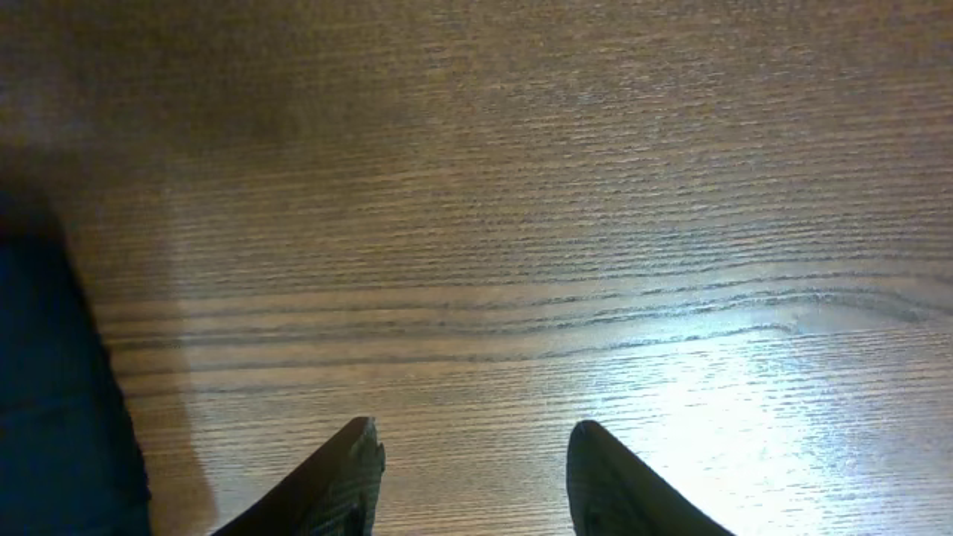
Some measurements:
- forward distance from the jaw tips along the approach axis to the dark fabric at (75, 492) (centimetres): 5
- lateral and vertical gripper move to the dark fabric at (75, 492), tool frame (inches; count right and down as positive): -6, 3
